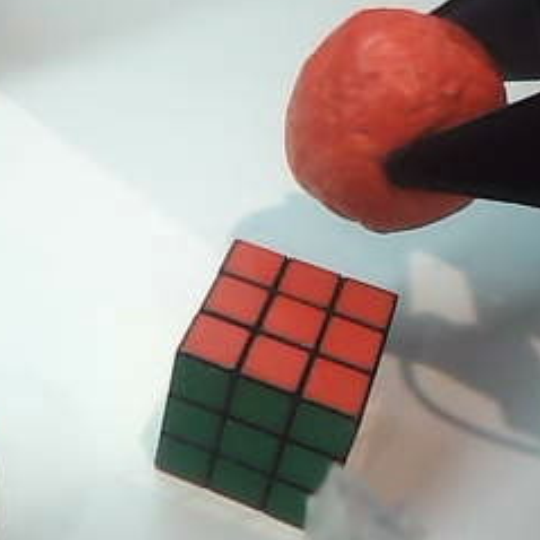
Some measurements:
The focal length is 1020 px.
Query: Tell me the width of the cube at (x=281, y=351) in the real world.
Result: 5.5 cm
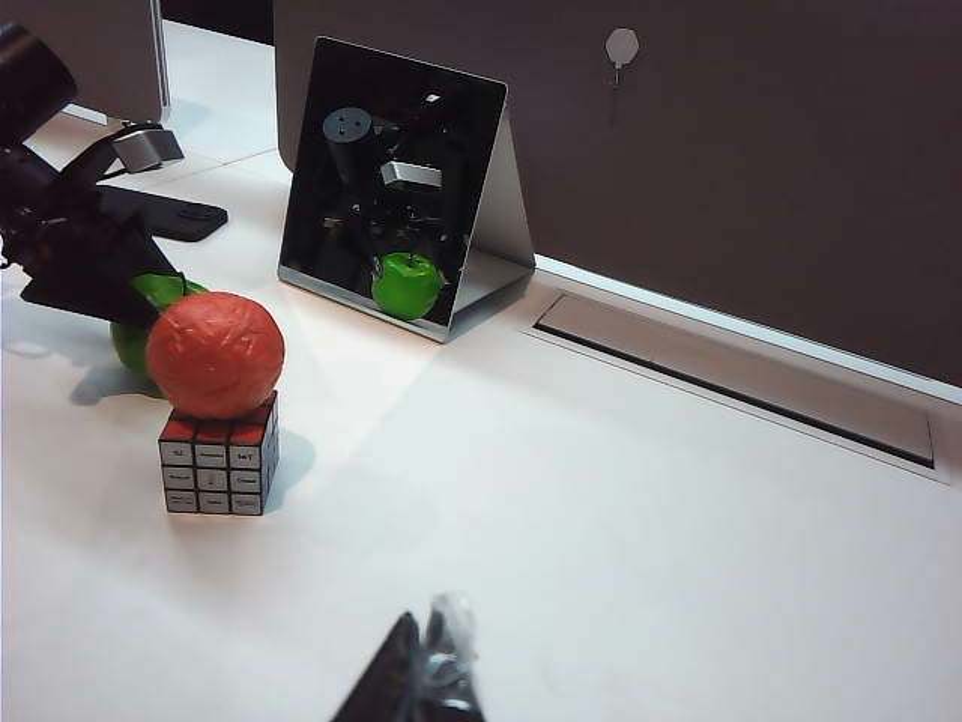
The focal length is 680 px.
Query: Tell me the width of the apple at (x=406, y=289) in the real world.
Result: 5.6 cm
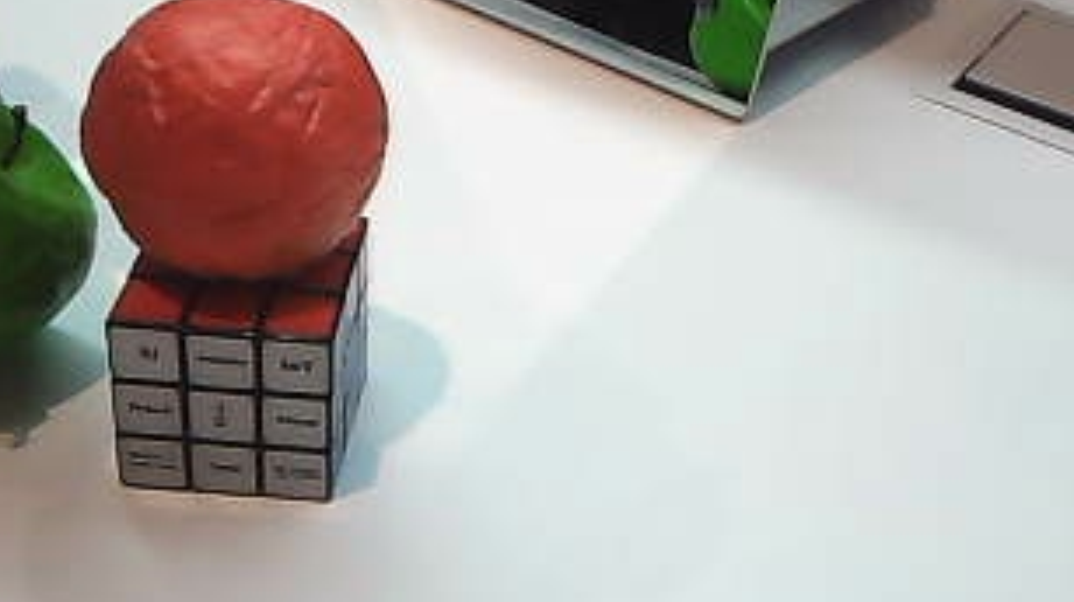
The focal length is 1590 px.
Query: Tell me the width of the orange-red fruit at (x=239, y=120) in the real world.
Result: 7.2 cm
